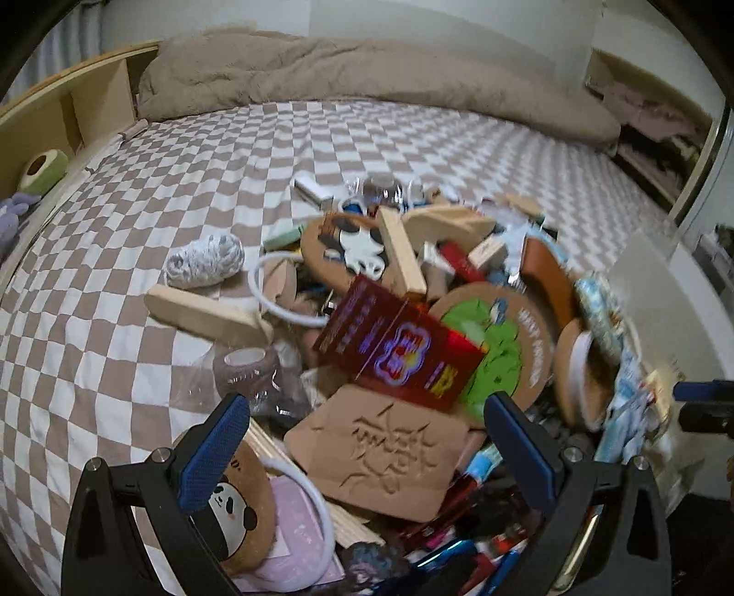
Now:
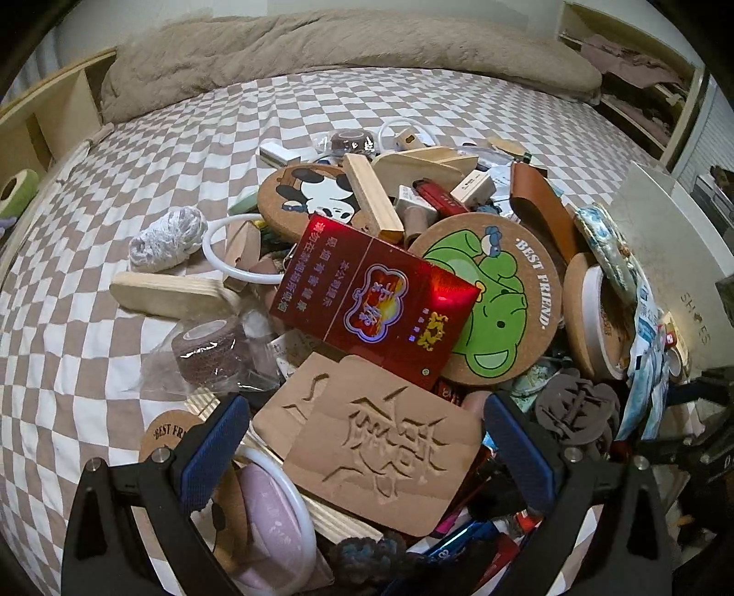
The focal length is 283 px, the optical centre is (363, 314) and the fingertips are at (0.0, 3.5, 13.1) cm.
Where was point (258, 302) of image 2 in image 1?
[289, 334]
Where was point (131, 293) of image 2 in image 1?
[167, 307]
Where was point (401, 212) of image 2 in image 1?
[424, 271]
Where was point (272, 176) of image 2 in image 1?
[313, 221]
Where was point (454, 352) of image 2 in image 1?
[458, 399]
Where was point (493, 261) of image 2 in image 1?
[498, 327]
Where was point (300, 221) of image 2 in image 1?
[339, 272]
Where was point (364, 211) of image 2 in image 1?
[392, 266]
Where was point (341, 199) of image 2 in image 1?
[374, 252]
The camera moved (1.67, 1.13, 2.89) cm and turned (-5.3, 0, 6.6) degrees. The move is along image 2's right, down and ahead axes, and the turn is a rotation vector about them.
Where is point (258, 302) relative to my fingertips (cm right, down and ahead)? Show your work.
Same point in image 1: (289, 334)
Lens distortion: too large to triangulate
Depth ≈ 18.2 cm
Right of the camera ≈ -7.2 cm
Down from the camera ≈ -0.8 cm
Offset = (right, down, depth) - fingertips = (-7.2, -0.8, 18.2) - (0.0, 3.5, 13.1) = (-7.2, -4.3, 5.1) cm
Between the fingers? no
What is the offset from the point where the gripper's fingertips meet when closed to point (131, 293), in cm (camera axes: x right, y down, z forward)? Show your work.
Same point in image 1: (167, 307)
Lens distortion: too large to triangulate
Depth ≈ 16.7 cm
Right of the camera ≈ -18.3 cm
Down from the camera ≈ -1.6 cm
Offset = (right, down, depth) - fingertips = (-18.3, -1.6, 16.7) - (0.0, 3.5, 13.1) = (-18.3, -5.1, 3.6) cm
Between the fingers? no
